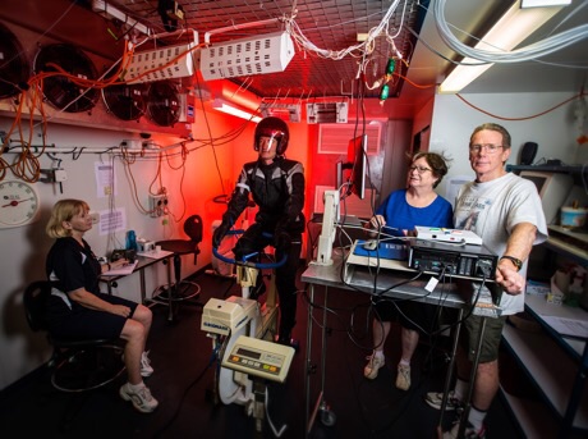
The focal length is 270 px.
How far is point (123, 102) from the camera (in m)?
2.03
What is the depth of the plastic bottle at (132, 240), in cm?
260.7
